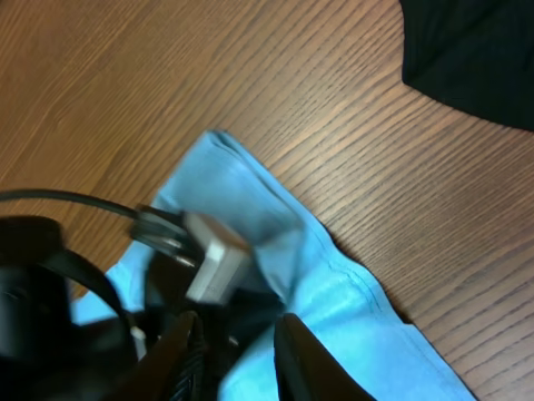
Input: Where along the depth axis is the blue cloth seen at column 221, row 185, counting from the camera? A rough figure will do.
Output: It's 13 in away.
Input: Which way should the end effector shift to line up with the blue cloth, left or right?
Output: The answer is left.
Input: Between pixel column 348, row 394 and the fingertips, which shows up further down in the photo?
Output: Pixel column 348, row 394 is further down in the photo.
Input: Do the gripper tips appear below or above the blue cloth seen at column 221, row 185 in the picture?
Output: The gripper tips appear below the blue cloth seen at column 221, row 185 in the picture.
